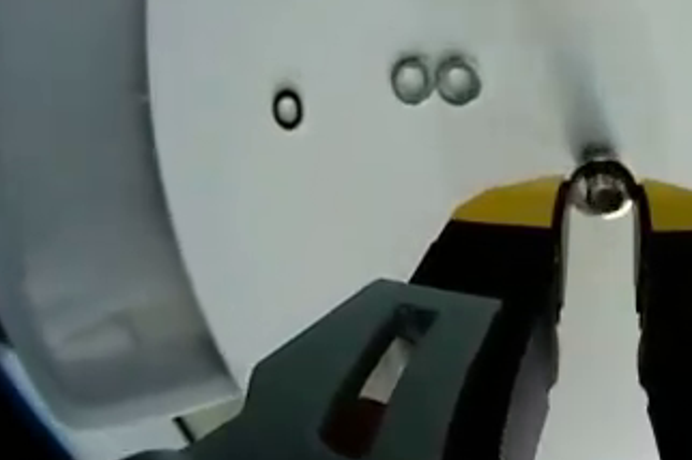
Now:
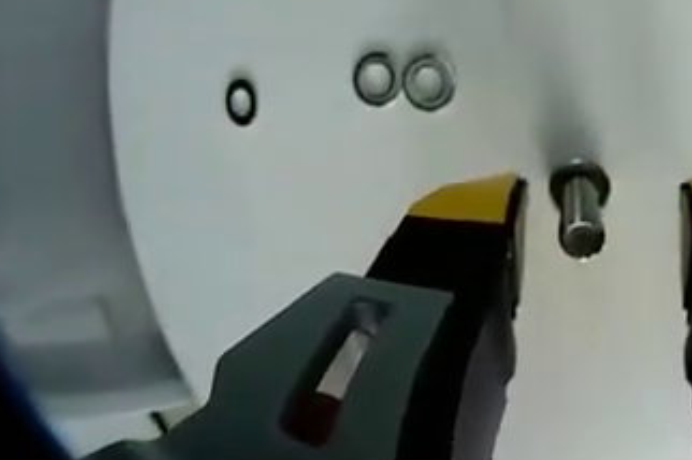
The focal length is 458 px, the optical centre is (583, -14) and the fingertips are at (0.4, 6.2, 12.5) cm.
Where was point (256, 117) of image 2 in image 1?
[302, 122]
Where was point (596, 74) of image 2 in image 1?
[605, 70]
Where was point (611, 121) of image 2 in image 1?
[621, 112]
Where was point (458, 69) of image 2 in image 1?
[484, 68]
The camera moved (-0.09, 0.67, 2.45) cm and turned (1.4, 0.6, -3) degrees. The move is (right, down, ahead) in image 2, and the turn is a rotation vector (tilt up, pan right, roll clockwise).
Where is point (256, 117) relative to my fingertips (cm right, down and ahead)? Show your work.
Same point in image 1: (302, 122)
Lens distortion: too large to triangulate
Estimated depth ≈ 13.8 cm
Right of the camera ≈ -12.6 cm
Down from the camera ≈ 5.0 cm
Offset = (right, down, depth) - fingertips = (-12.6, 5.0, 13.8) - (0.4, 6.2, 12.5) = (-13.0, -1.2, 1.3) cm
Between the fingers? no
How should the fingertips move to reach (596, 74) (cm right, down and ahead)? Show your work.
Same point in image 1: (605, 70)
Lens distortion: small
Corrected for the turn = (605, 70) rotated by (-1.4, -0.6, 3) degrees = (596, 82)
Disparity in y = 82 - 74 = 8 px, too small to triangulate
Estimated depth ≈ 14.7 cm
Right of the camera = (x - centre x) × depth / focal length = (596 - 583) × 14.7 / 458 = 0.4 cm
Down from the camera = (y - centre y) × depth / focal length = (74 - (-14)) × 14.7 / 458 = 2.8 cm
Offset = (right, down, depth) - fingertips = (0.4, 2.8, 14.7) - (0.4, 6.2, 12.5) = (0.0, -3.4, 2.2) cm
Between the fingers? no
